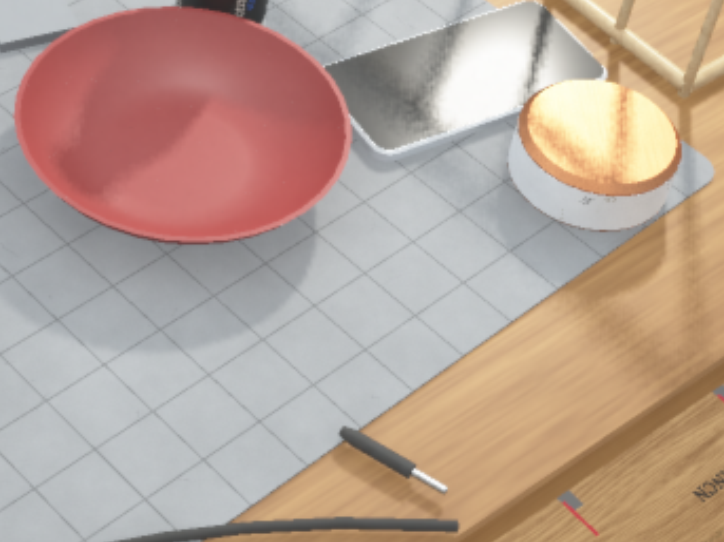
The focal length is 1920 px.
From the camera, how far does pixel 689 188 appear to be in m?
1.039

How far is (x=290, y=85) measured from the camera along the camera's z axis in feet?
3.345

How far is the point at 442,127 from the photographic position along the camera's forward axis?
103.1 cm

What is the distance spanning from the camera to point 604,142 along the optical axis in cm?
100.2

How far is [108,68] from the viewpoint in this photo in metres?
1.016

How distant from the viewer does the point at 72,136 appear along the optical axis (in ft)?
3.238
